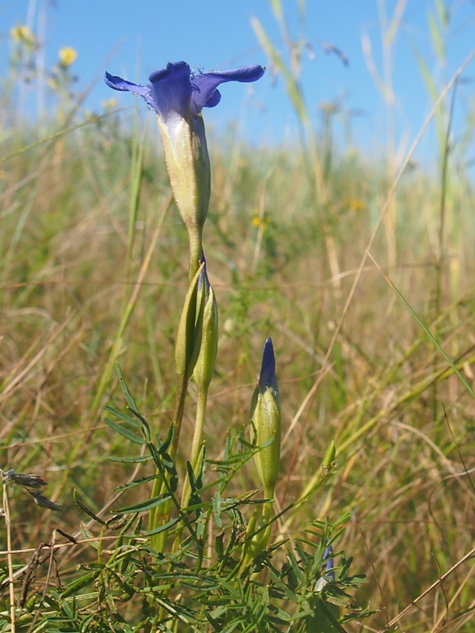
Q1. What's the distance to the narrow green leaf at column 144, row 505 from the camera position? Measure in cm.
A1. Approximately 22.9 centimetres

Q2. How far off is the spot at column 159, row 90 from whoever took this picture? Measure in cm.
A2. Approximately 24.5 centimetres

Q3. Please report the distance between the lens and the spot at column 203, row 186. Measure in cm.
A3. Approximately 24.7 centimetres

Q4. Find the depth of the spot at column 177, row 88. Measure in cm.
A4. Approximately 24.4 centimetres

